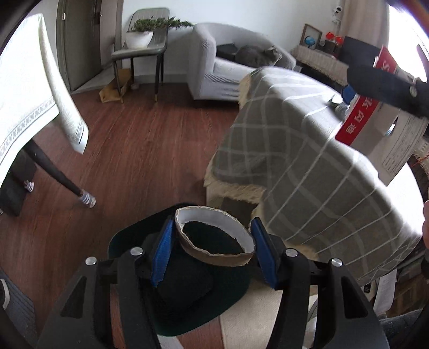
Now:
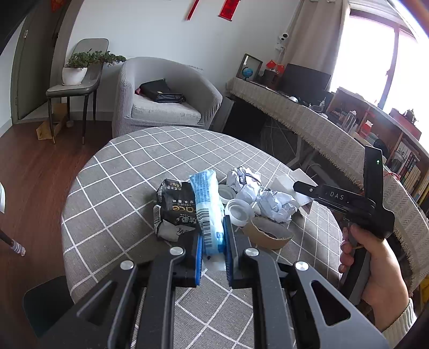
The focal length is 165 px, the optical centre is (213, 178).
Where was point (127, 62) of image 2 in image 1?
[198, 26]
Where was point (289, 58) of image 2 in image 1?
[346, 30]
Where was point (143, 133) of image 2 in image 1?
[281, 69]
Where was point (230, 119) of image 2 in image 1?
hidden
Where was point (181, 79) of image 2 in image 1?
[250, 44]
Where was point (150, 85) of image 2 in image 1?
[223, 48]
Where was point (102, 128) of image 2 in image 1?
[172, 89]
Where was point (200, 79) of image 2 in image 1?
[270, 44]
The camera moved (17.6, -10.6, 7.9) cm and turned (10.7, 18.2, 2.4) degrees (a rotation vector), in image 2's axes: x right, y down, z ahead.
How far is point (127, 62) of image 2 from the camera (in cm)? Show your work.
Match in image 1: (198, 26)
Lens distortion: too large to triangulate
Estimated depth ≈ 81.7 cm
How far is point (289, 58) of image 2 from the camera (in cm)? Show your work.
Match in image 1: (346, 30)
Lens distortion: too large to triangulate
Estimated depth ≈ 133.3 cm
